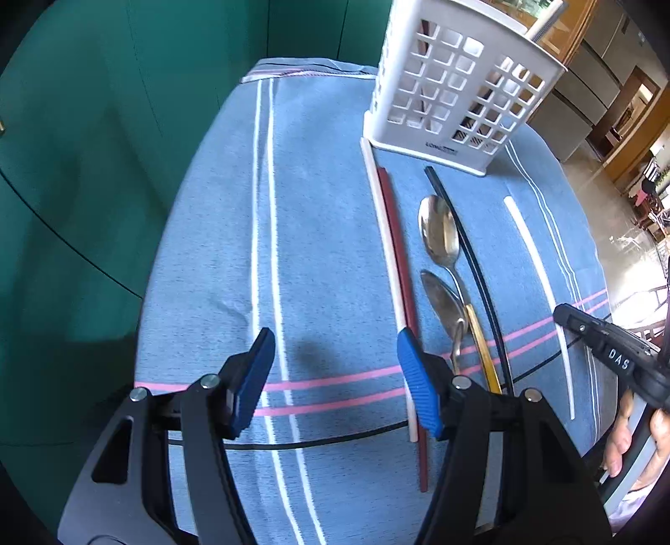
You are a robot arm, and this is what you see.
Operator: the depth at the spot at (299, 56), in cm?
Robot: Relative to the camera, the spot at (299, 56) sits at a depth of 118.2 cm.
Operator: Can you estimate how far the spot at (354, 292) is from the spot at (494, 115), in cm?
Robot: The actual distance between the spot at (494, 115) and the spot at (354, 292) is close to 19.8 cm.
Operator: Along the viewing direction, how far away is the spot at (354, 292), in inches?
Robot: The spot at (354, 292) appears at a camera distance of 6.5 in.
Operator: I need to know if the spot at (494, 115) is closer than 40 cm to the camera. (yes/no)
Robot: yes
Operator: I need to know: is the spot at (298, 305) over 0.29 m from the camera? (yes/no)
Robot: no
